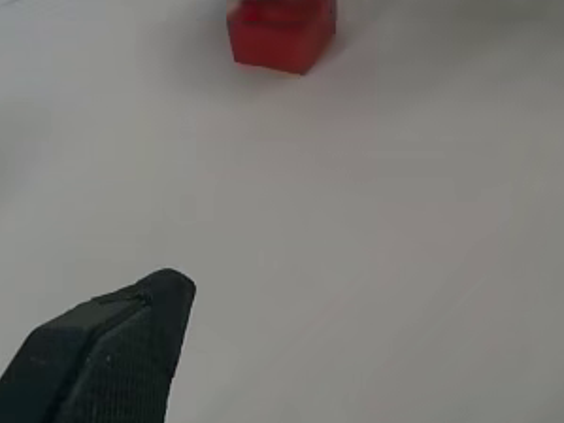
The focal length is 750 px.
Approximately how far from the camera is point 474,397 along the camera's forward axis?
0.624 feet

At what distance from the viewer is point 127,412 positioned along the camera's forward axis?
0.082m

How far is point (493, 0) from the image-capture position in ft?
1.057

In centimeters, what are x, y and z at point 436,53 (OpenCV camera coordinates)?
(6.4, -6.5, 30.3)

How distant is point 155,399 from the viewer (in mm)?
92

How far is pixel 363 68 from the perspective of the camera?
0.990ft

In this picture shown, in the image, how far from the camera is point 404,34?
12.35 inches

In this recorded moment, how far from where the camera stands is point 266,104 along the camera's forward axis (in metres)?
0.294

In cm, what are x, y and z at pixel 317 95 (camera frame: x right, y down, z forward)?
(1.5, -4.5, 29.4)

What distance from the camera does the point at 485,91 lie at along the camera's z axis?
0.930ft

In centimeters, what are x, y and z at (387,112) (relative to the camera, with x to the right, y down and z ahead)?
(4.1, -3.8, 28.3)

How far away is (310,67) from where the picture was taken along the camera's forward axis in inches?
11.97
